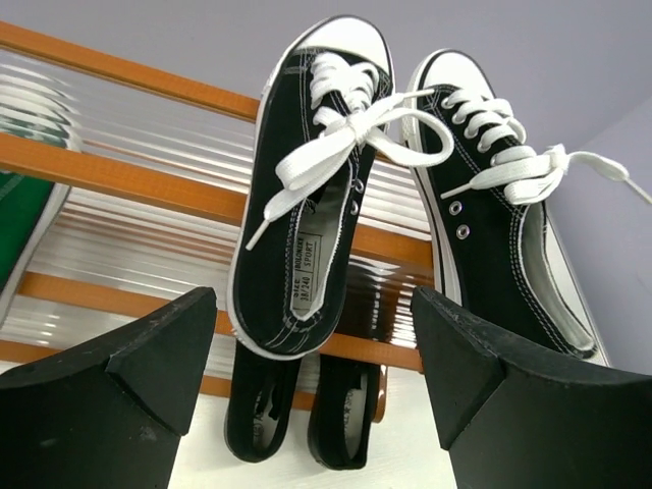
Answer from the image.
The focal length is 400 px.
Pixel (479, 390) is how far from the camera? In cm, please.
8.4 centimeters
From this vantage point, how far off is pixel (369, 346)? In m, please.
0.384 meters
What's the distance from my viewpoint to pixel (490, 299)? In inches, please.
8.9 inches
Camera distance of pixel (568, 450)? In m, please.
0.058 meters
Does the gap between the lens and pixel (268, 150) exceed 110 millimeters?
yes
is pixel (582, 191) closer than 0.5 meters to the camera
no
